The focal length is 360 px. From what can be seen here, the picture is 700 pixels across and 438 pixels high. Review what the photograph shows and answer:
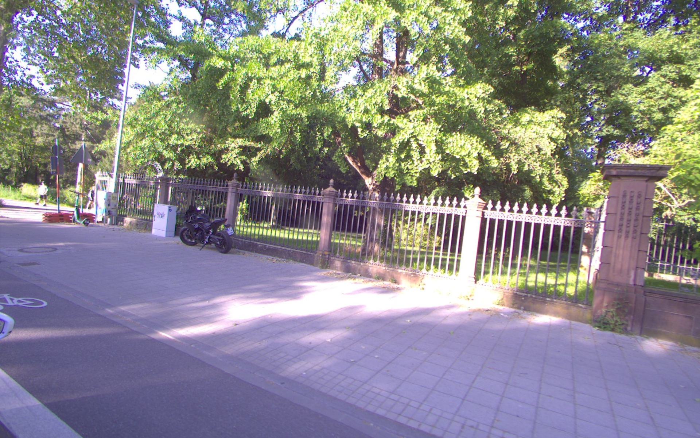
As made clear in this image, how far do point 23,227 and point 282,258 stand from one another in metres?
9.18

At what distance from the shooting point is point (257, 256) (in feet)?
32.7

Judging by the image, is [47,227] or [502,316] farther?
[47,227]

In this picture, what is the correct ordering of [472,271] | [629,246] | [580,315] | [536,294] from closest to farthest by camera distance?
[629,246], [580,315], [536,294], [472,271]

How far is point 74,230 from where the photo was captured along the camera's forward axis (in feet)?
39.5

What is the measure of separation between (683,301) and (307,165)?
77.7 feet

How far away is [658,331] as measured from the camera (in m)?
5.88

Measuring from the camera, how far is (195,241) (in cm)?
1052

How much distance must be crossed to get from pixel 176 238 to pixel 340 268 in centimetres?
640

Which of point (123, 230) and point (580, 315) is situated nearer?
point (580, 315)

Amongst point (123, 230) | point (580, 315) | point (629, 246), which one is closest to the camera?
point (629, 246)

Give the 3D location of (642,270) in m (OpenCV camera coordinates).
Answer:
(4.82, 0.67, 5.97)

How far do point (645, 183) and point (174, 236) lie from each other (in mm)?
12717

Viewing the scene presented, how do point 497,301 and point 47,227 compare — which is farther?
point 47,227

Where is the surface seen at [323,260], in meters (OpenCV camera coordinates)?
(-0.71, 0.78, 9.20)

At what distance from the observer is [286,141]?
9078 mm

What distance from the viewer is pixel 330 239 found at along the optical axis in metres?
9.36

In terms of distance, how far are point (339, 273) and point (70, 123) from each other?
72.9 metres

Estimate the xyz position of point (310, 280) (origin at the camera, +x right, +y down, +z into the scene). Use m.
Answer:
(-0.90, 1.08, 7.86)

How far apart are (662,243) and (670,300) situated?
26.6ft

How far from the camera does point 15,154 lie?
72.9 meters

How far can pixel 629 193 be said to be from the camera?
6.04m

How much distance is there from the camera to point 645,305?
5955 mm
